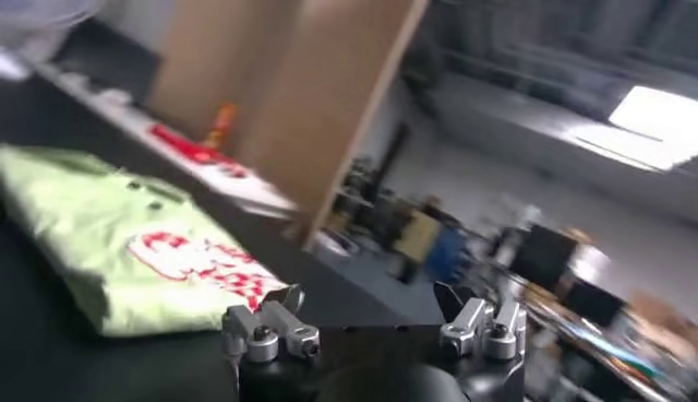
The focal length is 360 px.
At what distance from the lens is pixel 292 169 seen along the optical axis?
138.1 cm

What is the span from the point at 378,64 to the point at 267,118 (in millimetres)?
480

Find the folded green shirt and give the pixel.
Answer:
(120, 246)

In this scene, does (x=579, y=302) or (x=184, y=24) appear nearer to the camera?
(x=184, y=24)

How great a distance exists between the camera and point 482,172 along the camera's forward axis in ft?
18.20

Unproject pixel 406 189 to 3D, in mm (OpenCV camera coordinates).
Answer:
(876, -280, 5735)

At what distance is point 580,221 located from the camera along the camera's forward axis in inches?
205.36

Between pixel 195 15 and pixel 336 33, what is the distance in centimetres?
64.8

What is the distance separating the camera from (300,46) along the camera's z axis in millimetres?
1418

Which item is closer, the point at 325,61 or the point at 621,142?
the point at 325,61

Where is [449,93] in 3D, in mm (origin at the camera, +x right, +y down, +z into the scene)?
(1371, -1578, 4976)

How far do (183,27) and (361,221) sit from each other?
11.426 feet

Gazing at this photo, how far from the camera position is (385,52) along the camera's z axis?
1345 millimetres

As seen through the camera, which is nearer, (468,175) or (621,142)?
(621,142)

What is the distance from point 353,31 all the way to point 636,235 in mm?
5589

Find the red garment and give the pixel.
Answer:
[190, 148]

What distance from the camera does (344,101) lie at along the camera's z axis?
1.37 meters

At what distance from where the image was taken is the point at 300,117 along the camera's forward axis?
55.13 inches

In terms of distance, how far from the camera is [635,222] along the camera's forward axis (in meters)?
5.08
